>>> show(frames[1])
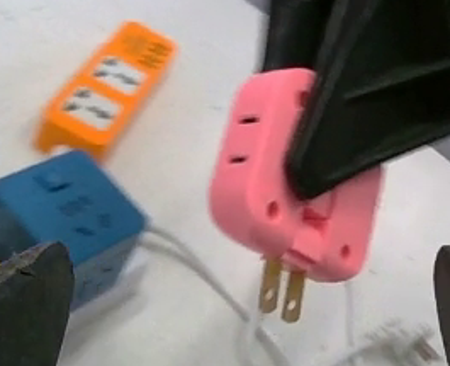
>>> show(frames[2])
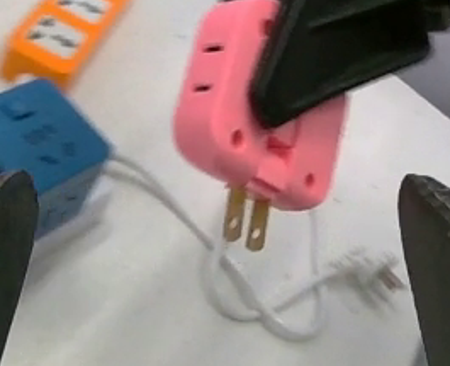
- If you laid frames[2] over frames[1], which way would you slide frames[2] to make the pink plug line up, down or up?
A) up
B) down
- B
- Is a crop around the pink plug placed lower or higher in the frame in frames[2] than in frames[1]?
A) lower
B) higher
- B
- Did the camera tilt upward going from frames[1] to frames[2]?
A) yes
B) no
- B
